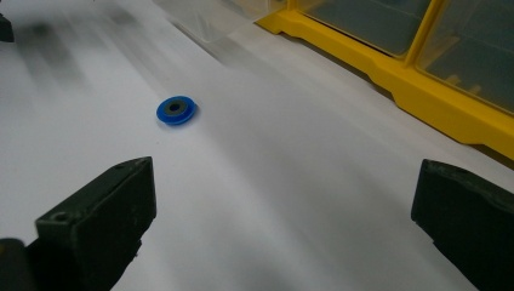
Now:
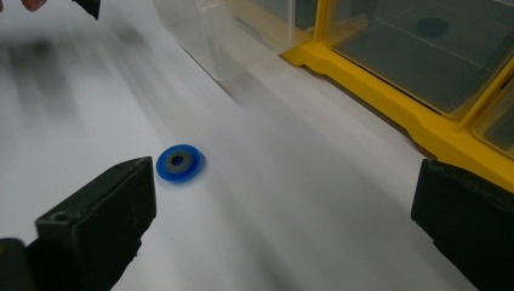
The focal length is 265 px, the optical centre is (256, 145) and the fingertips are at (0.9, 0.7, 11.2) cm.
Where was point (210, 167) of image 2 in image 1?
[203, 113]
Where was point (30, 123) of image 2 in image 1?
[41, 89]
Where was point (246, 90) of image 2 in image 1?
[232, 54]
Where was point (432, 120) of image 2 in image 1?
[384, 61]
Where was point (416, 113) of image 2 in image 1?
[372, 57]
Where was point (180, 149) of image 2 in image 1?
[177, 98]
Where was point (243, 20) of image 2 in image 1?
out of view
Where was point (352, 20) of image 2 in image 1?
out of view
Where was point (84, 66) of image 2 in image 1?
[83, 43]
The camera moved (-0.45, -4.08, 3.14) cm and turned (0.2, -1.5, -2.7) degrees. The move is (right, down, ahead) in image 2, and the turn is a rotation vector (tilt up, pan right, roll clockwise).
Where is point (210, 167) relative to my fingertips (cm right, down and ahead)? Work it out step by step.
Same point in image 1: (203, 113)
Lens distortion: small
Corrected for the turn = (203, 113) rotated by (-0.2, 1.5, 2.7) degrees = (212, 112)
Disparity in y = 112 - 167 = -55 px
Pixels from centre = 112 - 145 = -33 px
Depth = (focal length · move down - pixels from centre · move ahead) / disparity = (265 · (-4.08) - (-33) · 3.14) / (-55) = (-1081.2 - (-103.62)) / (-55) = -977.58 / (-55) = 17.8 cm
Right of the camera = (x - centre x) · depth / focal length = (210 - 256) · 17.8 / 265 = -3.1 cm
Down from the camera = (y - centre y) · depth / focal length = (167 - 145) · 17.8 / 265 = 1.5 cm
From the fingertips = (right, down, depth) - fingertips = (-3.1, 1.5, 17.8) - (0.9, 0.7, 11.2) = (-4.0, 0.8, 6.6) cm
Between the fingers? no
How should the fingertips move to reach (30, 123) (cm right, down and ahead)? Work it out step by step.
Same point in image 1: (41, 89)
Lens distortion: small
Corrected for the turn = (41, 89) rotated by (-0.2, 1.5, 2.7) degrees = (55, 81)
Disparity in y = 81 - 123 = -42 px
Pixels from centre = 81 - 145 = -64 px
Depth = (focal length · move down - pixels from centre · move ahead) / disparity = (265 · (-4.08) - (-64) · 3.14) / (-42) = (-1081.2 - (-200.96)) / (-42) = -880.24 / (-42) = 21.0 cm
Right of the camera ≈ -18.1 cm
Down from the camera ≈ -1.8 cm
From the fingertips = (right, down, depth) - fingertips = (-18.1, -1.8, 21.0) - (0.9, 0.7, 11.2) = (-19.0, -2.5, 9.8) cm
Between the fingers? no
